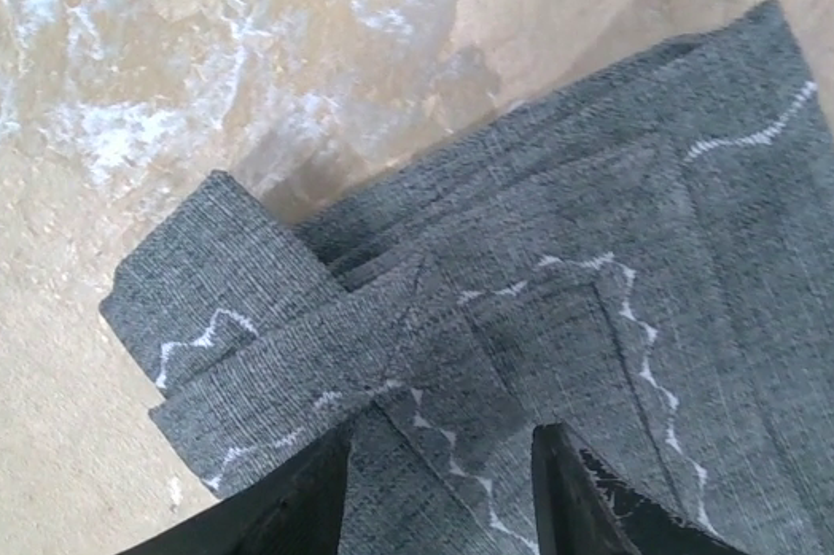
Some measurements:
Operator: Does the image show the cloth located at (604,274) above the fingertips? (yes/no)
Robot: Yes.
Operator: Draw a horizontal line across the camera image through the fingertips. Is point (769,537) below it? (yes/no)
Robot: Yes.
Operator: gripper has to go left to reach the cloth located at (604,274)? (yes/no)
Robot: No.
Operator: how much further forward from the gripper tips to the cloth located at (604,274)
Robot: 3.1 centimetres.
